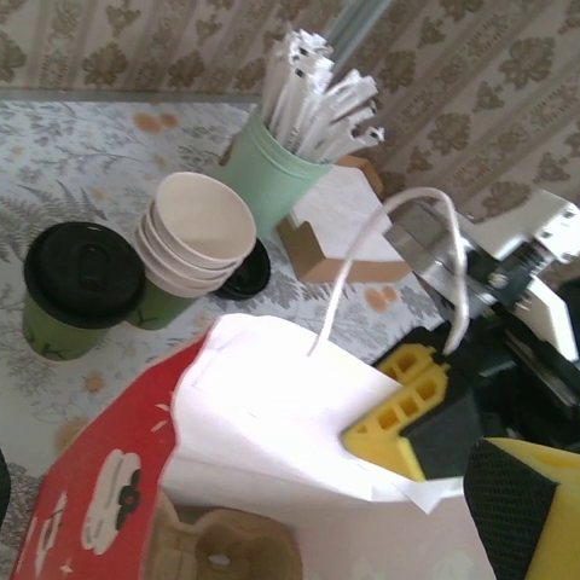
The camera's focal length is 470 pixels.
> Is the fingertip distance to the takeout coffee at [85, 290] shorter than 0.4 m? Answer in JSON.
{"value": true}
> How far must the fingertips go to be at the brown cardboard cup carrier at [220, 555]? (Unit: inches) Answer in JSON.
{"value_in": 13.1}
